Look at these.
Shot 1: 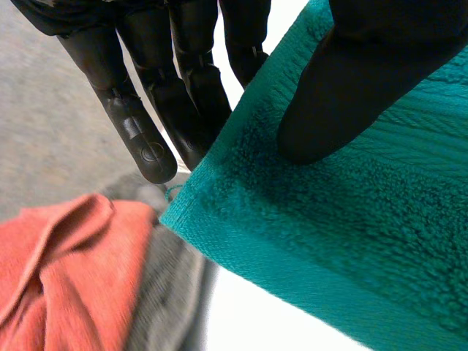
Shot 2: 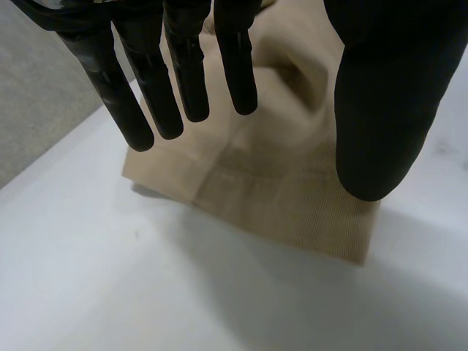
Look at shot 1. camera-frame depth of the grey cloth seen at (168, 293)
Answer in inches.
9.5
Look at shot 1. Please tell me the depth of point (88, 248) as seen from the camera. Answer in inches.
10.0
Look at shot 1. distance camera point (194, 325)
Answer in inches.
10.1
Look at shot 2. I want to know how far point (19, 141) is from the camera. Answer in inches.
22.5
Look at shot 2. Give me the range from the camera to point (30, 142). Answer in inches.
23.0
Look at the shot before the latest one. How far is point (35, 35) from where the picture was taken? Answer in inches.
19.7
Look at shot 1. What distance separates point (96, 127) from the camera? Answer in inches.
22.7
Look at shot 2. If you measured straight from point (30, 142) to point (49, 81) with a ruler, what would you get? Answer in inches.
5.1
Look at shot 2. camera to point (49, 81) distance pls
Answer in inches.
22.8
